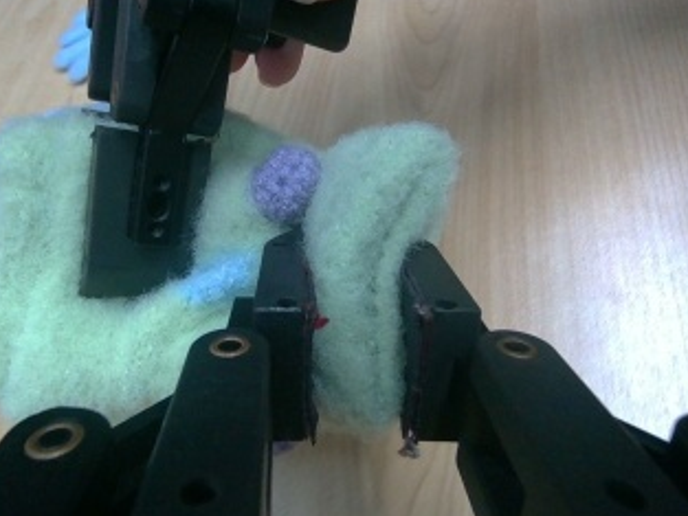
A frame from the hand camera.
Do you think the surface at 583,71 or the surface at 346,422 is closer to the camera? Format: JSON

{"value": "surface at 346,422"}

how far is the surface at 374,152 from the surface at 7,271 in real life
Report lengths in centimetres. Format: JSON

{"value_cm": 7.3}

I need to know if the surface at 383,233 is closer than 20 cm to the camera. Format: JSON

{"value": true}

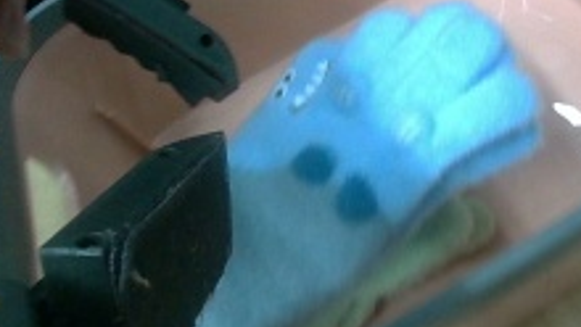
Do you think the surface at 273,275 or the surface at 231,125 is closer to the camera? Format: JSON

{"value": "surface at 273,275"}

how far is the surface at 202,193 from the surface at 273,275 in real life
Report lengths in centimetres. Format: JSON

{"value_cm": 9.3}

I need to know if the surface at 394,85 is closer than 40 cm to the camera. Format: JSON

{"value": true}

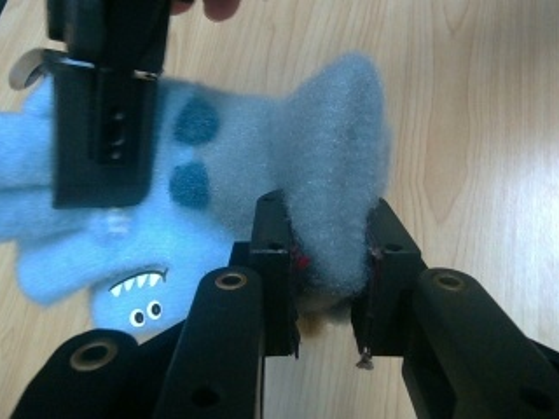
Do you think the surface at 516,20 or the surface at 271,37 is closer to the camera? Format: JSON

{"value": "surface at 516,20"}

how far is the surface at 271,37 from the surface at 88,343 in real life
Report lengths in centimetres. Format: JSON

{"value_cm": 27.7}

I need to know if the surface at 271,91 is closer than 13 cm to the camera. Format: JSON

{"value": false}

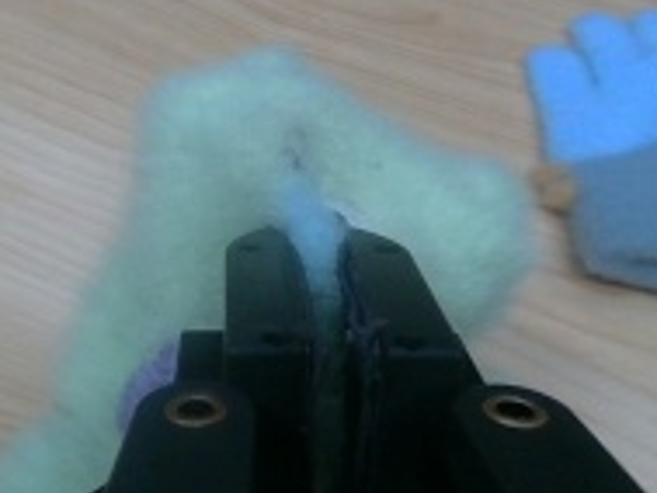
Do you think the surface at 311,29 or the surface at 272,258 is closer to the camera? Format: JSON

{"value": "surface at 272,258"}

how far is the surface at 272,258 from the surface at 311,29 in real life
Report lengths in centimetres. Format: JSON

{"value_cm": 21.5}

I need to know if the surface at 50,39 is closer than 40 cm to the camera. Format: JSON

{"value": true}

